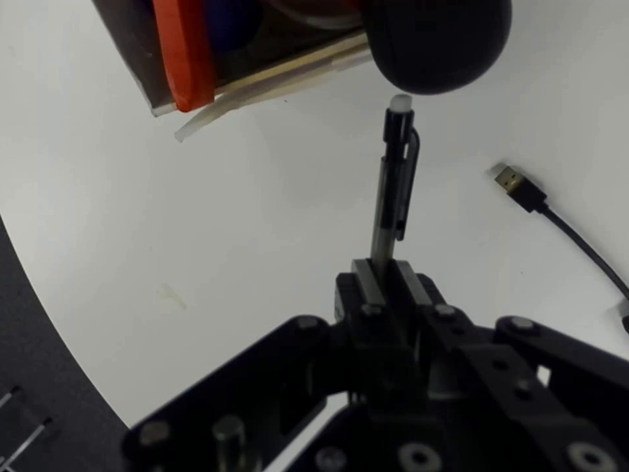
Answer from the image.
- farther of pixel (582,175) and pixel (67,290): Pixel (67,290).
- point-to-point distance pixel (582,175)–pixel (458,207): 7.4 centimetres.
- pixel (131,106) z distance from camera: 36.0 centimetres.
